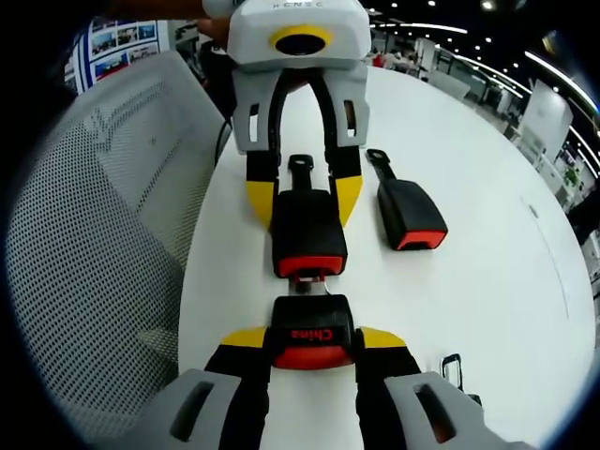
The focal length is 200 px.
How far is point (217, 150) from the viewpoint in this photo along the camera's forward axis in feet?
0.859

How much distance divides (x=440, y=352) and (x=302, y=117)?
0.396 metres

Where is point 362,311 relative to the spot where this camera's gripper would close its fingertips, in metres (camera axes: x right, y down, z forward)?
(0.039, 0.000, 0.013)

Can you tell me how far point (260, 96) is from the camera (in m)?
0.114

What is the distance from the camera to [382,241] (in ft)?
0.574

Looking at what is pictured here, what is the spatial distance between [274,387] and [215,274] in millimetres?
102

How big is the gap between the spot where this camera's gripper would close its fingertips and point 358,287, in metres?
0.048

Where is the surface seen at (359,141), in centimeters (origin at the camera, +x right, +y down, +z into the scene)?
(4.1, -6.9, 13.8)

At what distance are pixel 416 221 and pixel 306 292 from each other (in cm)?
10.6

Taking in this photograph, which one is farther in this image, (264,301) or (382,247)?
(382,247)

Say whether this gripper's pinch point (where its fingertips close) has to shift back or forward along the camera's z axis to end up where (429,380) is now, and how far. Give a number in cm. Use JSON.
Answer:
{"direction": "back", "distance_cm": 7.8}

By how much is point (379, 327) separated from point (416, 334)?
35 mm

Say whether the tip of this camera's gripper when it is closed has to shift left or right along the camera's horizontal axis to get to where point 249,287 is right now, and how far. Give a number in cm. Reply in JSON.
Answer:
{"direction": "left", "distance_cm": 4.8}

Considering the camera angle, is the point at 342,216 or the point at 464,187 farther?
the point at 464,187

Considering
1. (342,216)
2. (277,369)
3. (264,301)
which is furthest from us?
(342,216)

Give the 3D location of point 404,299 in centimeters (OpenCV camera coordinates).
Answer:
(8.1, 5.7, 14.3)

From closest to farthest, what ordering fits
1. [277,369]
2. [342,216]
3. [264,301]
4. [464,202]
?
[277,369], [264,301], [342,216], [464,202]

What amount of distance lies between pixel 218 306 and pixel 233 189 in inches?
5.07

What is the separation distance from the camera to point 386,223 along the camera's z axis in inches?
6.76

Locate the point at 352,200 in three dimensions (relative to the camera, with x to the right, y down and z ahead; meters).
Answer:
(0.038, -0.026, 0.160)

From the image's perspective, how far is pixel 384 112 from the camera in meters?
0.377

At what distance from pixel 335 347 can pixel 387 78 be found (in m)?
1.169

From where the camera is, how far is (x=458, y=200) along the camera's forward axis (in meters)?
0.215

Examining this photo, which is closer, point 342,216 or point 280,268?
point 280,268

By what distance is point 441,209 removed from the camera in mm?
202

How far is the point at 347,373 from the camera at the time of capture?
0.111 m

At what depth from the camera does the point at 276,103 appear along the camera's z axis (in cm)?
12.4
